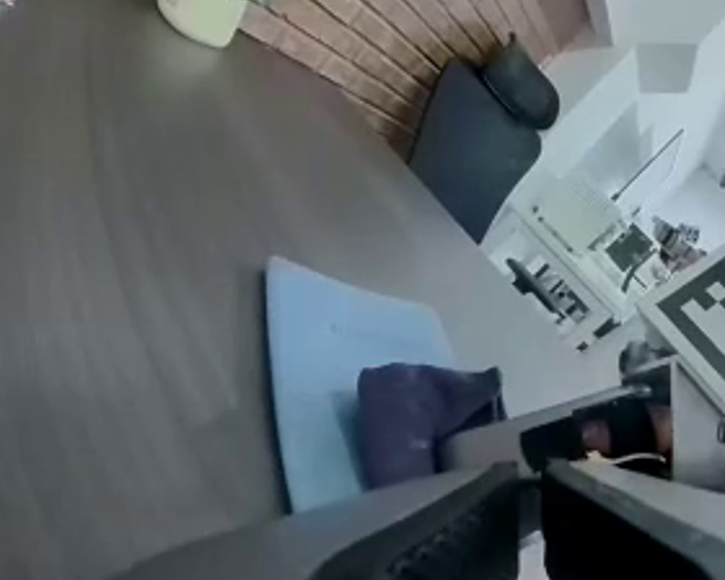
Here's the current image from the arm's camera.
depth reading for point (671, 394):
118 millimeters
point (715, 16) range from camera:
744 millimeters
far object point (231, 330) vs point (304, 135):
point (304, 135)
